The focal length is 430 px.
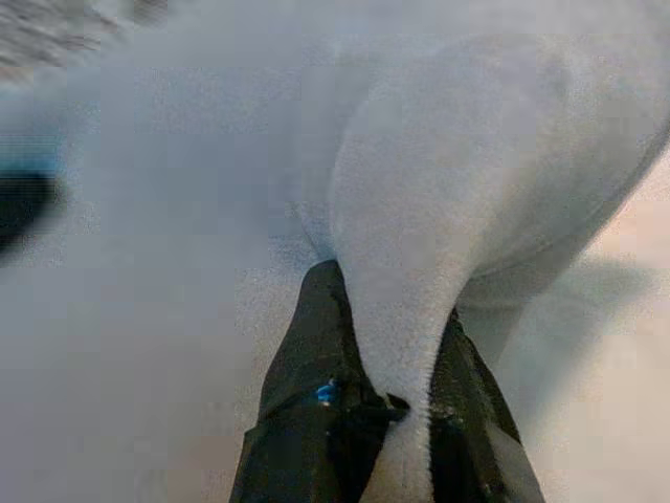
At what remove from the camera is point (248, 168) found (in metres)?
0.11

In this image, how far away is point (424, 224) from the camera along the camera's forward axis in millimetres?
64

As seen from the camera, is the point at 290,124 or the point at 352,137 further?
the point at 290,124

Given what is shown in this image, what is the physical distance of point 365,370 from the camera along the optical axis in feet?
0.20

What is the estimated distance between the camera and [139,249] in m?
0.11

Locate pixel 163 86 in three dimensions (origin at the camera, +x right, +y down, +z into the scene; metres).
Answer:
(-0.047, -0.045, 0.119)

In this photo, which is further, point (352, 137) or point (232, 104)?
point (232, 104)

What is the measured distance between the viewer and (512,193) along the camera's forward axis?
0.07 m

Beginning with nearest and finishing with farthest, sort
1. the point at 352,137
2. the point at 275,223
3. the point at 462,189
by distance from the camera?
1. the point at 462,189
2. the point at 352,137
3. the point at 275,223

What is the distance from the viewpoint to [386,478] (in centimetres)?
5.9

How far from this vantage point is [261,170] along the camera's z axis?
10.8cm

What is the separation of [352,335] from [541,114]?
0.05 meters

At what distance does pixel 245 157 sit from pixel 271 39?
1.23 inches

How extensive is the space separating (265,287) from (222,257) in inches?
0.54

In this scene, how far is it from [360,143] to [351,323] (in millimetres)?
36

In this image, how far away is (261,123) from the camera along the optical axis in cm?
10.9

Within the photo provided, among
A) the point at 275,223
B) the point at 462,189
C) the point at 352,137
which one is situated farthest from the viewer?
the point at 275,223

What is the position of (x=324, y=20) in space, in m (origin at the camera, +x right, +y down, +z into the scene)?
(-0.002, -0.056, 0.104)

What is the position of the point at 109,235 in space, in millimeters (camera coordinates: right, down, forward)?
(-60, -4, 115)

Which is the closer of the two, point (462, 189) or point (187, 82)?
point (462, 189)

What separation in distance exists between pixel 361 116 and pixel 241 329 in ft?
0.17

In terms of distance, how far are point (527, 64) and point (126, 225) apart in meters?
0.10

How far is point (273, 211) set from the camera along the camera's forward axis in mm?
106
